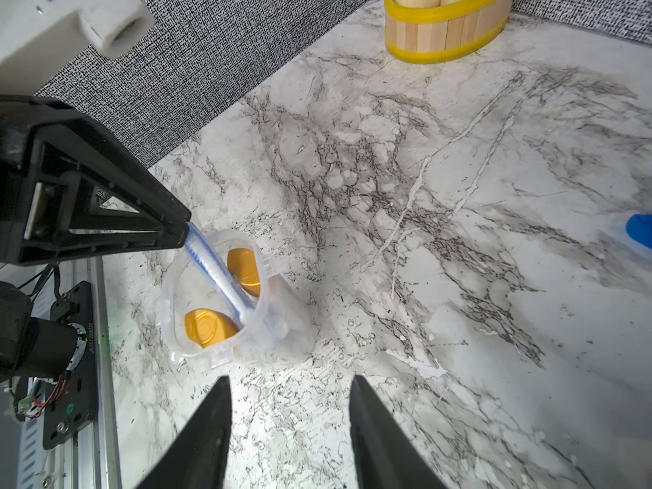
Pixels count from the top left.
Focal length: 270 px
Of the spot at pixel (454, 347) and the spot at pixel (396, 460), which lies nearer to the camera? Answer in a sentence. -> Comparing the spot at pixel (454, 347) with the spot at pixel (396, 460), the nearer to the camera is the spot at pixel (396, 460).
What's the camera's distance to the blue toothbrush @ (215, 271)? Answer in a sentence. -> The blue toothbrush @ (215, 271) sits 17.0cm from the camera.
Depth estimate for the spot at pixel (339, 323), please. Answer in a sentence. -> The spot at pixel (339, 323) lies at roughly 28.5cm from the camera.
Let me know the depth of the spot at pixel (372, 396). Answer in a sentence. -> The spot at pixel (372, 396) sits 8.5cm from the camera.
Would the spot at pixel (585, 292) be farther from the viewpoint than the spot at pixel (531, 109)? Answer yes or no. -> no
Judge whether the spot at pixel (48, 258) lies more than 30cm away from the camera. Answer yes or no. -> no
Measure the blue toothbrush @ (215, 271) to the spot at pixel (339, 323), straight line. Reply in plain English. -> Straight-line distance, the blue toothbrush @ (215, 271) to the spot at pixel (339, 323): 15.4cm.
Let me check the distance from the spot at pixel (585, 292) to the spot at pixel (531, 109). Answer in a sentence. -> In the real scene, the spot at pixel (585, 292) and the spot at pixel (531, 109) are separated by 20.5cm, point to point.
